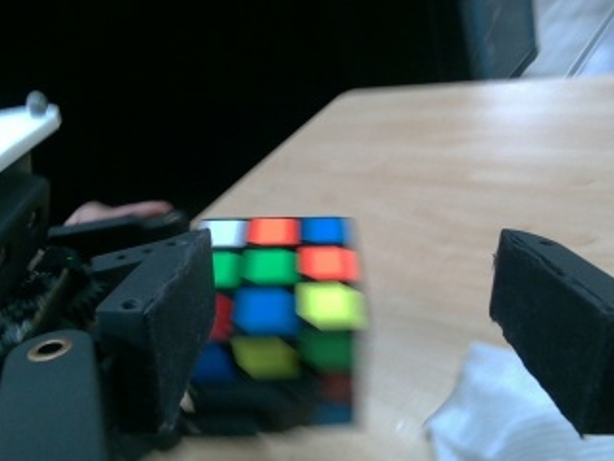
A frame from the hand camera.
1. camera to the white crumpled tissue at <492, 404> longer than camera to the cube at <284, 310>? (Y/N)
Y
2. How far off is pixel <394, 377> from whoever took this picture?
About 0.259 metres.
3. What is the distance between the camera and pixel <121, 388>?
Maybe 0.067 metres.
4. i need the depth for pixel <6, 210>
Its depth is about 0.120 metres.
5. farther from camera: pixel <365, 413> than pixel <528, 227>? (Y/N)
N
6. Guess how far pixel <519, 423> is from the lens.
Roughly 0.206 metres from the viewpoint.
